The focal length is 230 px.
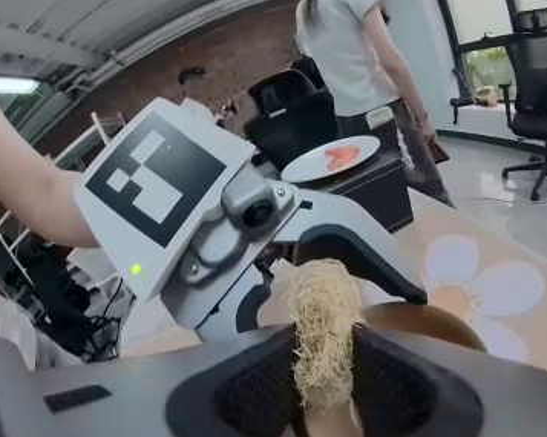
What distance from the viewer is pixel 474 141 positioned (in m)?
1.924

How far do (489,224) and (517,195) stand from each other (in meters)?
0.402

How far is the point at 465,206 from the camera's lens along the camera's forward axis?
1320 millimetres

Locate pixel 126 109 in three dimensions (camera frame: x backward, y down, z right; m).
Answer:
(-2.984, -1.484, -2.145)

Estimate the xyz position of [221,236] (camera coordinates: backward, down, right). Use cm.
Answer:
(-13.0, 1.0, -2.9)

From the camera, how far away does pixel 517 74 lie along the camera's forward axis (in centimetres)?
89.7

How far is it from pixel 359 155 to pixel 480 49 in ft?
9.615

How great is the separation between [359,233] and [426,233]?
19.5cm

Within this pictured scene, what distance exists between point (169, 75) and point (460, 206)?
12.147 feet

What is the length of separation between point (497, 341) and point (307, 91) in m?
1.206

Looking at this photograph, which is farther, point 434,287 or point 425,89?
point 425,89

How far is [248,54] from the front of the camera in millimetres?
2795

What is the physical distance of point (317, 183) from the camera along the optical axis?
0.300 m

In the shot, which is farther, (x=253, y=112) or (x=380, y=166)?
(x=253, y=112)

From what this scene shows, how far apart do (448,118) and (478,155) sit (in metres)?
0.842

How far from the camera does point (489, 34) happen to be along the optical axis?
4.193ft

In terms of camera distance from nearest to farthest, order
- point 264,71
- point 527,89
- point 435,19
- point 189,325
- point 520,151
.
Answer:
point 189,325 → point 527,89 → point 520,151 → point 435,19 → point 264,71

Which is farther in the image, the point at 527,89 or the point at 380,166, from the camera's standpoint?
the point at 527,89

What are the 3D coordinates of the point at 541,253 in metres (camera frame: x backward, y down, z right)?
(-0.710, 0.212, 1.396)

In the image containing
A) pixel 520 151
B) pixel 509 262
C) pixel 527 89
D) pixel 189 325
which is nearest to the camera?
pixel 189 325

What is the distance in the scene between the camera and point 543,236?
757mm

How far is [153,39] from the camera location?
2.391m

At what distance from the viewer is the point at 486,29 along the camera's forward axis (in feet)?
4.201
